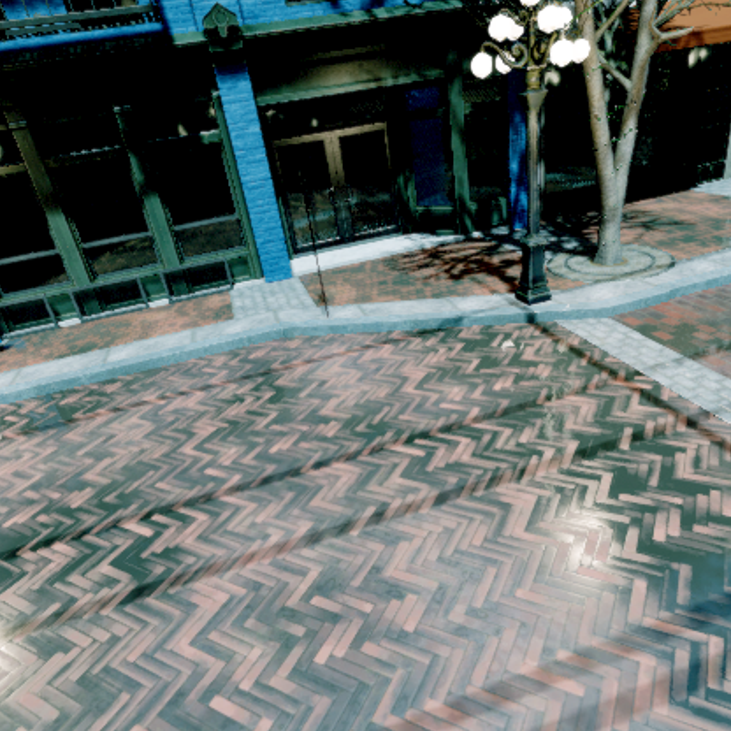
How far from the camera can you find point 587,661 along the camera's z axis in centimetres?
316

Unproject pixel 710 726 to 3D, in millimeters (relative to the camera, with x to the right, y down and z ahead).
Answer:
(1763, 1845, 2749)

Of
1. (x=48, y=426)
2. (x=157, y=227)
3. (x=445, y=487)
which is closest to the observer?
(x=445, y=487)

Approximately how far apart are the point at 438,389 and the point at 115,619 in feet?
12.4

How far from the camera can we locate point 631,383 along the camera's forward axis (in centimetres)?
576

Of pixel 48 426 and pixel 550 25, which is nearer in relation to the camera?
pixel 550 25

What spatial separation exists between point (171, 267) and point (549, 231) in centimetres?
705

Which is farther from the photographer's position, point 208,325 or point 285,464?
point 208,325

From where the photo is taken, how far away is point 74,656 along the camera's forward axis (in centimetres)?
379

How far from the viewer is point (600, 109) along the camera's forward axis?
7.58m

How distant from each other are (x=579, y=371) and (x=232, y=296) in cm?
626

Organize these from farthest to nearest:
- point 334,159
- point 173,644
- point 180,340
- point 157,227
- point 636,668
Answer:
point 334,159
point 157,227
point 180,340
point 173,644
point 636,668

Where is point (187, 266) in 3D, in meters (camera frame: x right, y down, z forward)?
(-3.12, -1.72, 10.05)

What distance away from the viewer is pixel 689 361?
19.6 feet

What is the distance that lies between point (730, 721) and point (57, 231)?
10375mm

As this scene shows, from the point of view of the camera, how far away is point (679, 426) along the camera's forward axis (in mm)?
5006

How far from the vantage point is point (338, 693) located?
10.6 feet

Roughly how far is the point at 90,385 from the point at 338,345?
11.3ft

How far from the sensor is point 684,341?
639 centimetres

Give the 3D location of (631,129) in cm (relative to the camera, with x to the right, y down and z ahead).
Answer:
(375, -331, 792)

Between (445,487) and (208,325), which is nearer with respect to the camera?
(445,487)

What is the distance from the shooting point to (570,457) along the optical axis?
15.9 feet

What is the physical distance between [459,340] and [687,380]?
2729mm
